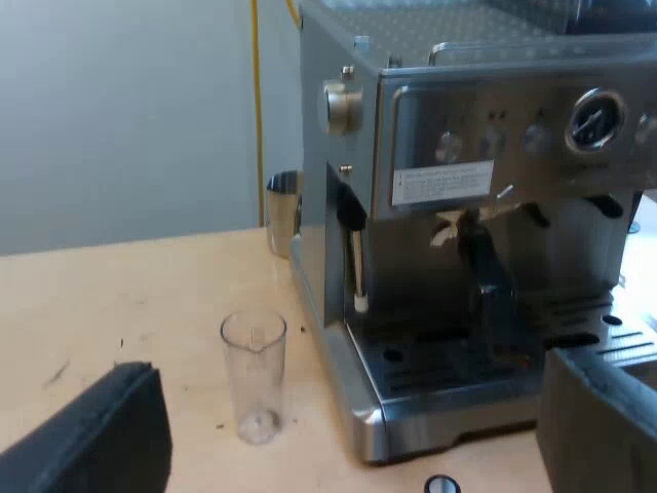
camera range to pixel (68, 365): 60.8 cm.
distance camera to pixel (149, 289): 71.7 cm.
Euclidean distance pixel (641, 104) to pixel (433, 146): 14.4 cm.
